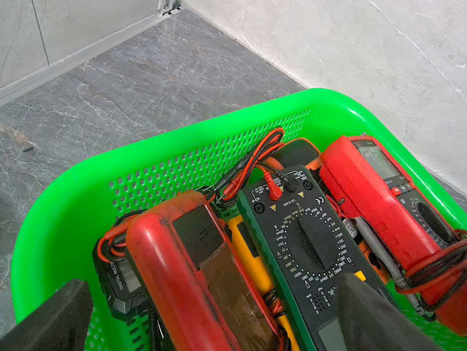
- Would the lead-wrapped red multimeter at <373, 198> need a longer hook than the scuffed red multimeter at <183, 288> to pull it in to the camera?
- Yes
- If the two vertical halves of the frame changed places, would the part of the green basket at <66, 214> be found to the left of the centre line?
- No
- If the arm carries something sideways from the scuffed red multimeter at <183, 288> to the dark green multimeter at <297, 229>, which direction does it move across the picture, left or right?
- Right
- Does hugging the left side of the frame give more or less clearance from the green basket at <66, 214> than hugging the right side?
- Less
- If the camera image were flipped horizontally, on which side of the lead-wrapped red multimeter at <373, 198> would the dark green multimeter at <297, 229> appear, left or right?
- Right
- Would the scuffed red multimeter at <183, 288> need a longer hook than the lead-wrapped red multimeter at <373, 198> to pull it in to the camera?
- No
